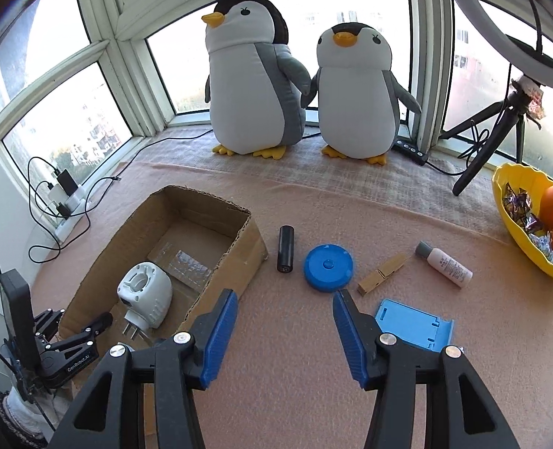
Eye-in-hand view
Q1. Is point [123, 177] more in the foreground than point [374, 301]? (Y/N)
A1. N.

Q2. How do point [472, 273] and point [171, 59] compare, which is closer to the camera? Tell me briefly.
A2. Point [472, 273] is closer.

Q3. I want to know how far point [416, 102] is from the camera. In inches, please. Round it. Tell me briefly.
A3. Roughly 9 inches from the viewpoint.

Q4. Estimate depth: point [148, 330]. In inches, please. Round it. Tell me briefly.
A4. Roughly 8 inches from the viewpoint.

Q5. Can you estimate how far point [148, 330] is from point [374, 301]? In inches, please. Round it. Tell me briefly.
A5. roughly 10 inches

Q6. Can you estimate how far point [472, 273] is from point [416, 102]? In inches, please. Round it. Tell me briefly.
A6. Best guess: 9 inches.

